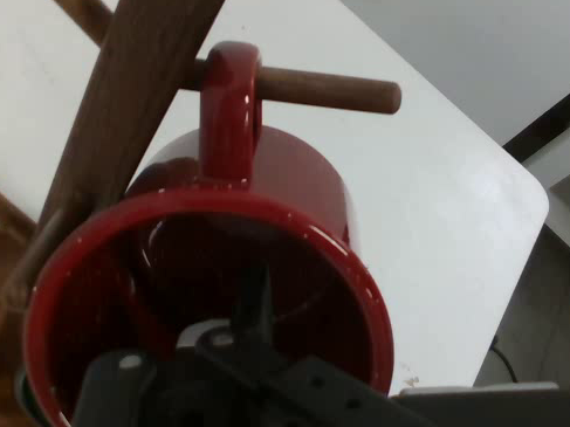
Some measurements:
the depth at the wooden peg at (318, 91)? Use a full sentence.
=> The wooden peg at (318, 91) appears at a camera distance of 0.203 m.
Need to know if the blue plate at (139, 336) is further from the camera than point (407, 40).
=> I can't see the blue plate here.
